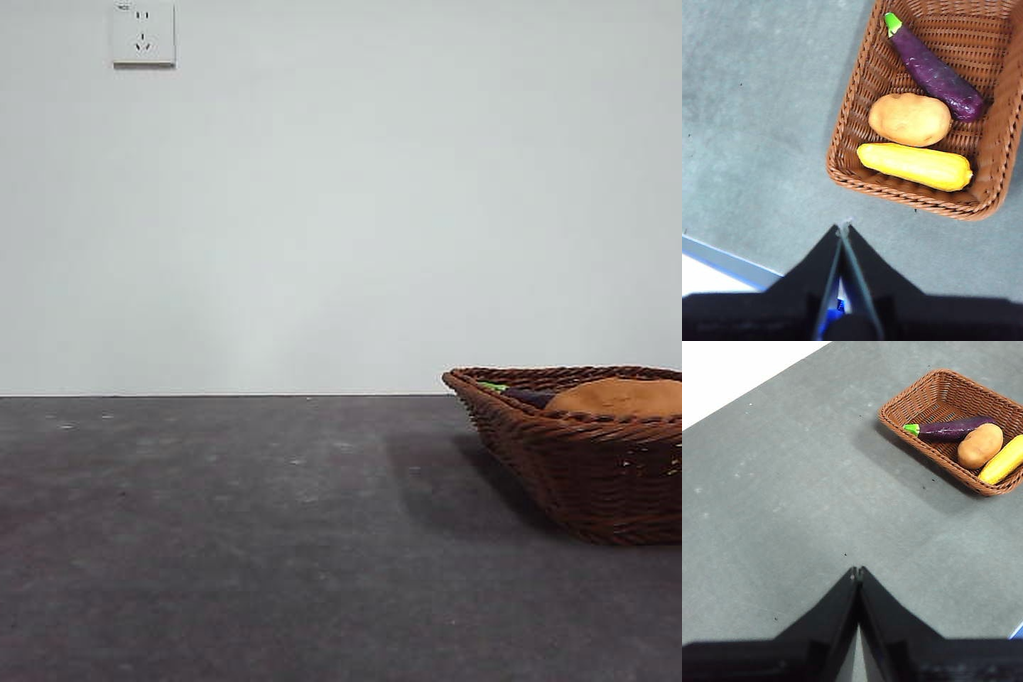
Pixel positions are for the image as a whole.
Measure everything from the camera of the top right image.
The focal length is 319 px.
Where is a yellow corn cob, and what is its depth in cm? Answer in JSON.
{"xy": [915, 165], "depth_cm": 35.2}
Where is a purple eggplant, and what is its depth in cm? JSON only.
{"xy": [933, 71], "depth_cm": 36.7}
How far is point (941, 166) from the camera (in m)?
0.340
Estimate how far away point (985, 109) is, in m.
0.379
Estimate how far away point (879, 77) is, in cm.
41.2
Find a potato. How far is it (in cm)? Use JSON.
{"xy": [910, 119], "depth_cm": 34.4}
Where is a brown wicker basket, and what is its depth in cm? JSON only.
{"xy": [1019, 92], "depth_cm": 32.3}
